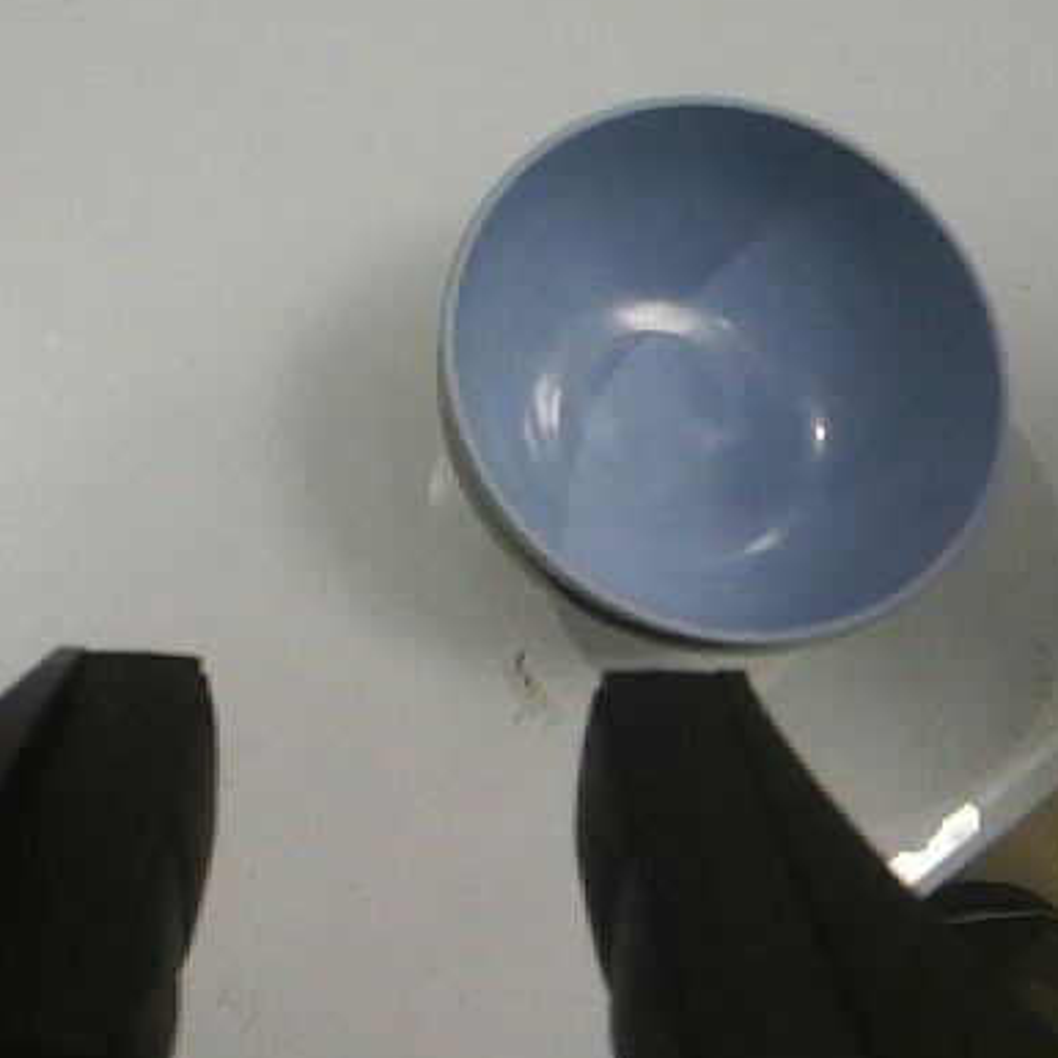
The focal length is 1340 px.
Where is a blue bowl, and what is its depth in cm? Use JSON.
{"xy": [724, 353], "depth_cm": 36.6}
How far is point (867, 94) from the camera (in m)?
0.41
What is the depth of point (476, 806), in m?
0.35
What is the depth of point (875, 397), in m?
0.35
